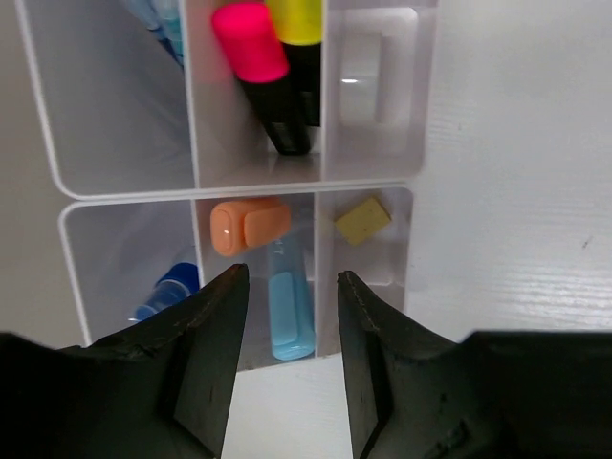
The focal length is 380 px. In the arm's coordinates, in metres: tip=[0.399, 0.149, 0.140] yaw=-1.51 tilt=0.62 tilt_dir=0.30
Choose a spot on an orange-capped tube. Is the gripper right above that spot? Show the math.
Orange-capped tube: at (251, 227)
Where the gripper would land: (305, 248)
Gap right in the picture ≈ -0.023 m
Gap up in the picture ≈ 0.011 m
Picture right, in the arm's axes = (cos(yaw), sin(yaw)) = (cos(-1.51), sin(-1.51)) = (0.061, -0.998)
Picture up, in the arm's axes = (-sin(yaw), cos(yaw)) = (0.998, 0.061)
Move = gap right × picture right + gap up × picture up = -0.023 × (0.061, -0.998) + 0.011 × (0.998, 0.061) = (0.010, 0.024) m
New position = tip + move = (0.399, 0.149) + (0.010, 0.024) = (0.409, 0.173) m
Distance to move = √(0.010² + 0.024²) = 0.026 m
Lined up (within 0.02 m)? 0.026 ≥ 0.02, so no
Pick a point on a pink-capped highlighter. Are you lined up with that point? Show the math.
Pink-capped highlighter: at (251, 43)
Where the gripper would land: (305, 248)
Gap right in the picture ≈ -0.025 m
Gap up in the picture ≈ 0.092 m
Picture right, in the arm's axes = (cos(yaw), sin(yaw)) = (cos(-1.51), sin(-1.51)) = (0.061, -0.998)
Picture up, in the arm's axes = (-sin(yaw), cos(yaw)) = (0.998, 0.061)
Move = gap right × picture right + gap up × picture up = -0.025 × (0.061, -0.998) + 0.092 × (0.998, 0.061) = (0.090, 0.031) m
New position = tip + move = (0.399, 0.149) + (0.090, 0.031) = (0.489, 0.180) m
Distance to move = √(0.090² + 0.031²) = 0.095 m
Lined up (within 0.02 m)? 0.095 ≥ 0.02, so no
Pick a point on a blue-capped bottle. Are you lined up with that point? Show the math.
Blue-capped bottle: at (167, 288)
Where the gripper would land: (305, 248)
Gap right in the picture ≈ -0.061 m
Gap up in the picture ≈ -0.017 m
Picture right, in the arm's axes = (cos(yaw), sin(yaw)) = (cos(-1.51), sin(-1.51)) = (0.061, -0.998)
Picture up, in the arm's axes = (-sin(yaw), cos(yaw)) = (0.998, 0.061)
Move = gap right × picture right + gap up × picture up = -0.061 × (0.061, -0.998) + (-0.017) × (0.998, 0.061) = (-0.021, 0.060) m
New position = tip + move = (0.399, 0.149) + (-0.021, 0.060) = (0.378, 0.209) m
Distance to move = √((-0.021)² + 0.060²) = 0.064 m
Lined up (within 0.02 m)? 0.064 ≥ 0.02, so no
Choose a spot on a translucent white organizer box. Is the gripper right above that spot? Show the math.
Translucent white organizer box: at (324, 143)
Where the gripper would land: (305, 248)
Gap right in the picture ≈ 0.009 m
Gap up in the picture ≈ 0.050 m
Picture right, in the arm's axes = (cos(yaw), sin(yaw)) = (cos(-1.51), sin(-1.51)) = (0.061, -0.998)
Picture up, in the arm's axes = (-sin(yaw), cos(yaw)) = (0.998, 0.061)
Move = gap right × picture right + gap up × picture up = 0.009 × (0.061, -0.998) + 0.050 × (0.998, 0.061) = (0.050, -0.006) m
New position = tip + move = (0.399, 0.149) + (0.050, -0.006) = (0.449, 0.143) m
Distance to move = √(0.050² + (-0.006)²) = 0.050 m
Lined up (within 0.02 m)? 0.050 ≥ 0.02, so no
